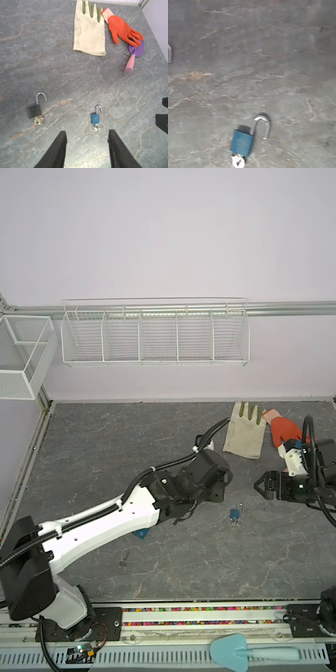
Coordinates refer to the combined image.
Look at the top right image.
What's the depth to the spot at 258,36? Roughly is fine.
28 centimeters.
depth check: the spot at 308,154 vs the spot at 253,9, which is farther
The spot at 253,9.
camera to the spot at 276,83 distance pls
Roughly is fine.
26 centimeters.
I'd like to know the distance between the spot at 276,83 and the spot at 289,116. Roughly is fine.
4 centimeters.
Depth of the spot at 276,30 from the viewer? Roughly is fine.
27 centimeters.
